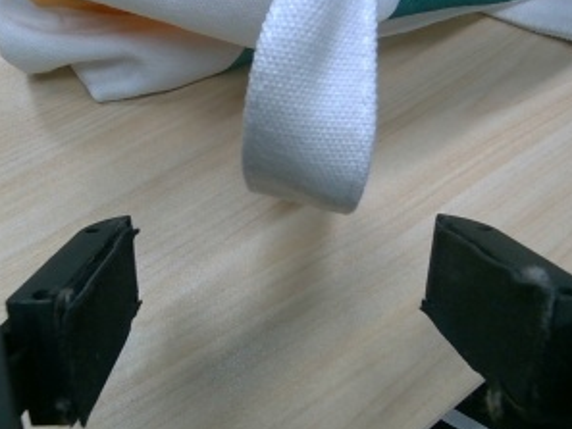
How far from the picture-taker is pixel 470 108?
161 mm

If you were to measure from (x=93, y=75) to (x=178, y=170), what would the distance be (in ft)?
0.165

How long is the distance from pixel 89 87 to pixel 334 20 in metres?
0.114

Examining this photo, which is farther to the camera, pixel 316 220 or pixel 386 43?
pixel 386 43

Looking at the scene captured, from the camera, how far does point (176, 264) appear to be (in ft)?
0.423

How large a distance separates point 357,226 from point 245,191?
0.127 feet

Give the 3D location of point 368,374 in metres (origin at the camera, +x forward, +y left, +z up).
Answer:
(0.119, -0.023, -0.044)

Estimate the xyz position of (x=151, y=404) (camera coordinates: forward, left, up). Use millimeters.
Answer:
(112, 37, -52)

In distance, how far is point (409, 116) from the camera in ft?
0.521

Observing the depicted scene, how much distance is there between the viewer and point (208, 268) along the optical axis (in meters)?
0.129

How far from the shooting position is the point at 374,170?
0.486 feet

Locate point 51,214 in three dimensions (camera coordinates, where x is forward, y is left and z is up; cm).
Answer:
(13.4, 7.9, 0.0)

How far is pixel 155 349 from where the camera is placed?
0.118 metres

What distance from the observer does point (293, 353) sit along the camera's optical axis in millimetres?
120

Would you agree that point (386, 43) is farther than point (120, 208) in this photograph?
Yes

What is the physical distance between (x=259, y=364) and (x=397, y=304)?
45mm

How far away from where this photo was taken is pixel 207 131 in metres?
0.152

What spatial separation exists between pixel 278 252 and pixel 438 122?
3.09 inches

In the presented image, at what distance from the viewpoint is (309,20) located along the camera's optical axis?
69 millimetres

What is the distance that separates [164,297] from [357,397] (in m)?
0.062

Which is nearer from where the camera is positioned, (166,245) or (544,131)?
(166,245)
